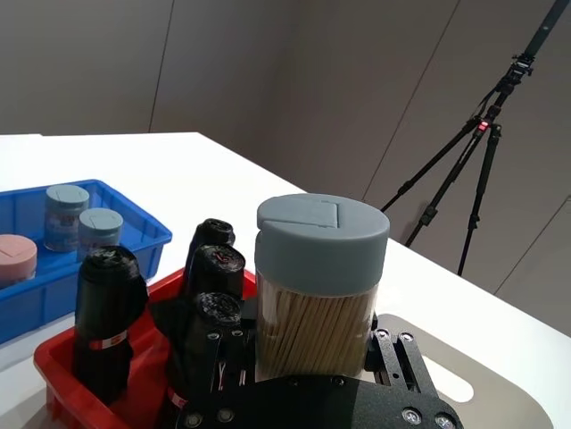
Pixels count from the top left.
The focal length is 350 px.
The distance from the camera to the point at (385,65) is 2.33 meters.
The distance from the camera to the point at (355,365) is 0.15 meters.
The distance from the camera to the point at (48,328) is 0.38 meters.
